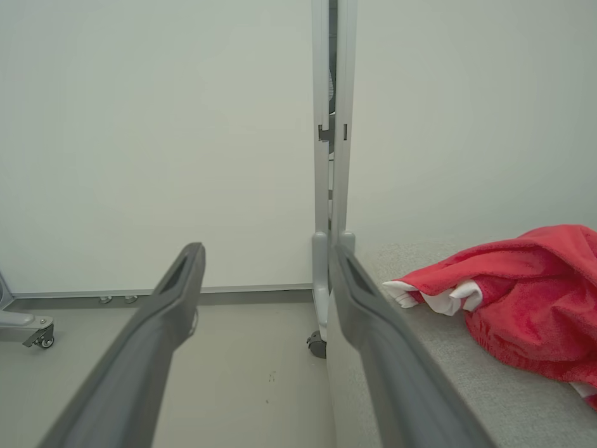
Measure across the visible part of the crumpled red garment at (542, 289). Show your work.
Real size: about 12.6 cm
Opposite edges: (504, 363), (577, 225)
Size in the image = sqrt((577 - 504)^2 + (363 - 225)^2) = 156 px
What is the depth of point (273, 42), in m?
0.630
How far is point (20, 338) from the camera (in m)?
0.855
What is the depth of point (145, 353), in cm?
7.1
